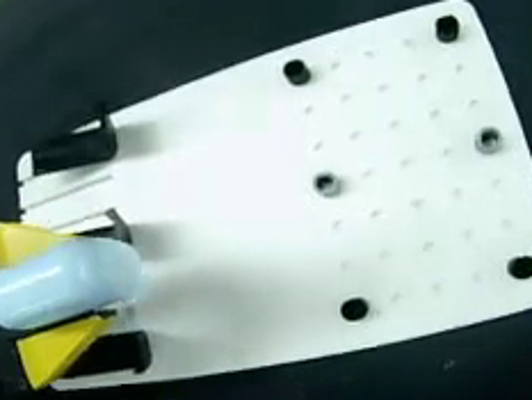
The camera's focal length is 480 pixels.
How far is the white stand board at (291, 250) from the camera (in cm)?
24.9
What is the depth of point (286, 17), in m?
0.254
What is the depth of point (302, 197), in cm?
23.4
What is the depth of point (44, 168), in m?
0.268
